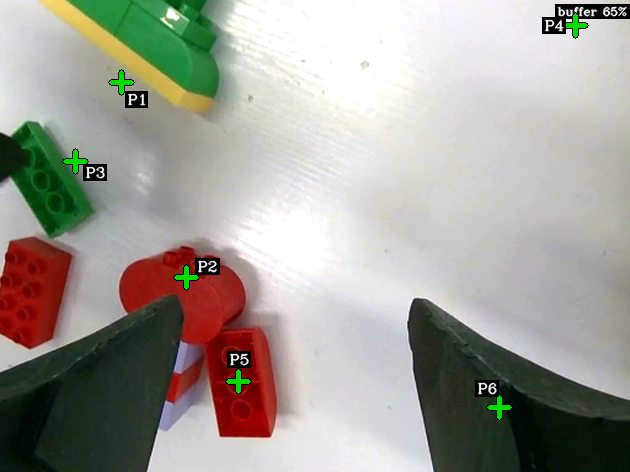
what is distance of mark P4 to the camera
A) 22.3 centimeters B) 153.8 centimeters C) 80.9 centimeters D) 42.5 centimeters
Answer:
A) 22.3 centimeters
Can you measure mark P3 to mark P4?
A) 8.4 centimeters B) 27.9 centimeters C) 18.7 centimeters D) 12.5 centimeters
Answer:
B) 27.9 centimeters
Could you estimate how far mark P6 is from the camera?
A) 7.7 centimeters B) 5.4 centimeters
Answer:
A) 7.7 centimeters
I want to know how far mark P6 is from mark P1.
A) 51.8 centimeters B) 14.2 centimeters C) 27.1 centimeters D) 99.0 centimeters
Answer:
C) 27.1 centimeters
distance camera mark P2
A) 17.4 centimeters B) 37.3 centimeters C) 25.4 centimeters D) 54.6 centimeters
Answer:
C) 25.4 centimeters
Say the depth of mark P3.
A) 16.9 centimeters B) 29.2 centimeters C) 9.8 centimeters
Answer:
B) 29.2 centimeters
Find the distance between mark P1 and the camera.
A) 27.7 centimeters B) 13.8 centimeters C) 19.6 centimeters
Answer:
A) 27.7 centimeters
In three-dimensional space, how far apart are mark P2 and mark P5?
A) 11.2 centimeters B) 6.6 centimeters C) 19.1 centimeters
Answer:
B) 6.6 centimeters
